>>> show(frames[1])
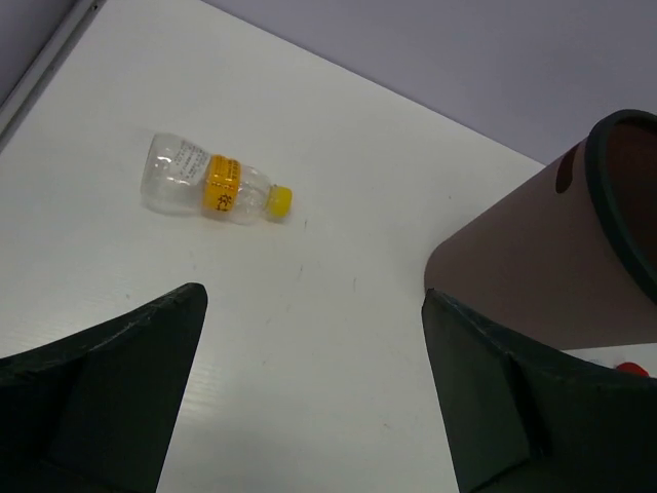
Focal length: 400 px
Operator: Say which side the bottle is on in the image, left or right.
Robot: left
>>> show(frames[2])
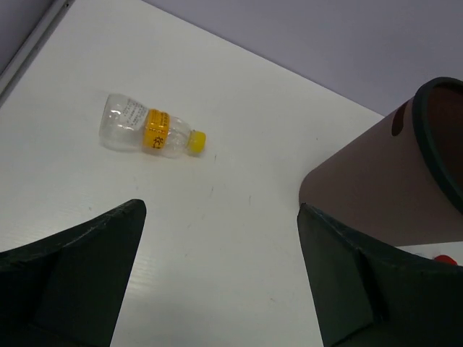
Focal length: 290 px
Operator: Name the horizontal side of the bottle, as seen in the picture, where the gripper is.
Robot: right
